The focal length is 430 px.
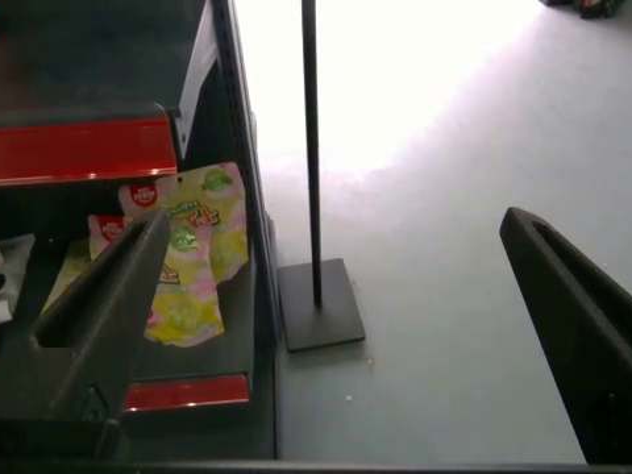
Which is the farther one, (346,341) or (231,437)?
(346,341)

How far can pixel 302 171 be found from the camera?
167.5 centimetres

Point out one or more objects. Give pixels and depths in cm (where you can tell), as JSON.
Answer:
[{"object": "grey floor", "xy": [474, 198], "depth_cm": 162.2}, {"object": "thin black pole", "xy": [311, 132]}]

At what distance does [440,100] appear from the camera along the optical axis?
1982 millimetres

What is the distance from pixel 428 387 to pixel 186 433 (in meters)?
0.62

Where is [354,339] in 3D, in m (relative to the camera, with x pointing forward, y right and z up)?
(1.182, 0.106, -0.277)

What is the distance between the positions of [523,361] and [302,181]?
93.5cm

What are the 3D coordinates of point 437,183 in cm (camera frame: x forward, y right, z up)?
(165.7, 45.9, 19.9)

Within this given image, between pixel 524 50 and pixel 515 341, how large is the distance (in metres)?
1.69

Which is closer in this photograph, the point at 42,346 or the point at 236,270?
the point at 42,346

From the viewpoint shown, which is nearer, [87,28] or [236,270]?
[87,28]

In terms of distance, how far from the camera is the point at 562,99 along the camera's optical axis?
80.42 inches

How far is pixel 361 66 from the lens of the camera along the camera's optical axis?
2.14m

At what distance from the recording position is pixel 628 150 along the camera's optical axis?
1.84 m

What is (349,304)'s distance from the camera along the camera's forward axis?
1.24m

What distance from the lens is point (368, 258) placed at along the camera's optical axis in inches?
55.63

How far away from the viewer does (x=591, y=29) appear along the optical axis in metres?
2.44

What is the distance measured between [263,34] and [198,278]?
2006 millimetres
